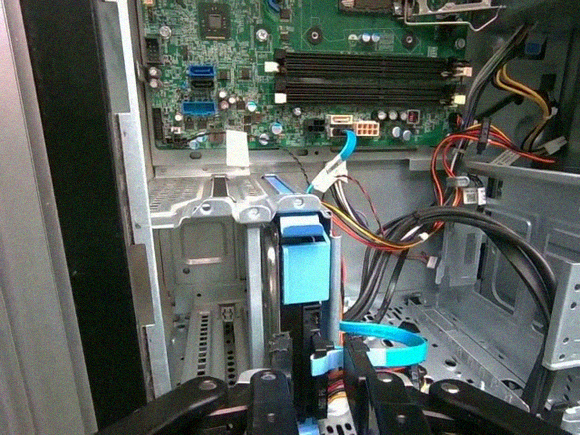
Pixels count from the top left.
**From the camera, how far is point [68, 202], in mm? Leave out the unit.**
115

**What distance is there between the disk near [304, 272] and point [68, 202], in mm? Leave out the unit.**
93

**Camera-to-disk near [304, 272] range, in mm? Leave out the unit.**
156

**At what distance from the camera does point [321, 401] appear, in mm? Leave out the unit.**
168

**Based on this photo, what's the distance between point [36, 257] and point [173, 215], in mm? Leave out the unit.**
212

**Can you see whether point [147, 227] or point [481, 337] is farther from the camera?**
point [481, 337]

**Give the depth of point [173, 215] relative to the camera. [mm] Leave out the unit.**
146

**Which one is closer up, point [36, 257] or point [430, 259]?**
point [36, 257]

